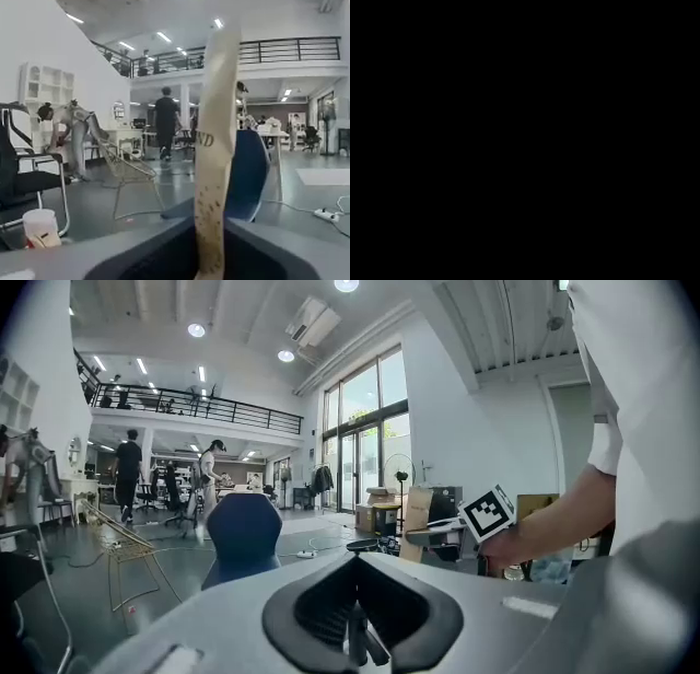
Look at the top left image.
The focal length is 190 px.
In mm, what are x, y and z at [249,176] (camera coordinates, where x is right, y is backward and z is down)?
(392, -946, 203)

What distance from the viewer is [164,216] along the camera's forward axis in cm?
86.6

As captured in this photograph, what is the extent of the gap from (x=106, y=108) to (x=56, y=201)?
117.09 inches

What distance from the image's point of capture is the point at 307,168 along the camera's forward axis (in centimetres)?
311.8

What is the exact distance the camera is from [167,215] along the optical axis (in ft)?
2.85

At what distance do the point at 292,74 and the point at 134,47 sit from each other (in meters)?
6.81

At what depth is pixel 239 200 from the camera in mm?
978

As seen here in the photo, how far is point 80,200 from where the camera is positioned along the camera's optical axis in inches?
83.25

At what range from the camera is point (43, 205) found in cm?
190.7

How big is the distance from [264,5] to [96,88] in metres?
5.92

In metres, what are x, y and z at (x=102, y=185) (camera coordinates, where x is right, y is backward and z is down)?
(-1.078, -2.724, 0.669)

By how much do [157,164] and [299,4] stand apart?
22.230ft

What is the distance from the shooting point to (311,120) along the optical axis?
263.91 inches

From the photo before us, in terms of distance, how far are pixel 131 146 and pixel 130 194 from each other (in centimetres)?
286.2

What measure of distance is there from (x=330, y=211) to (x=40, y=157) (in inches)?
97.54

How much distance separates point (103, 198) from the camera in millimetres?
2239

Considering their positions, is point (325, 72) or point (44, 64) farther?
point (325, 72)

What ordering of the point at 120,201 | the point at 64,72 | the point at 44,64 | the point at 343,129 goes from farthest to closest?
the point at 343,129 → the point at 64,72 → the point at 44,64 → the point at 120,201

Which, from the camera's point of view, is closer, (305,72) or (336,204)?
(336,204)

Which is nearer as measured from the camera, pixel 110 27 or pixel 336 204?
pixel 336 204

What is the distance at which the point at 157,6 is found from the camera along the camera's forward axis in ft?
21.07

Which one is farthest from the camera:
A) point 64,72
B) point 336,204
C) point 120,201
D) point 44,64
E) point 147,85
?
point 147,85

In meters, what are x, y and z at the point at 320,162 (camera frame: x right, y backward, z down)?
(3.180, -3.392, 0.572)
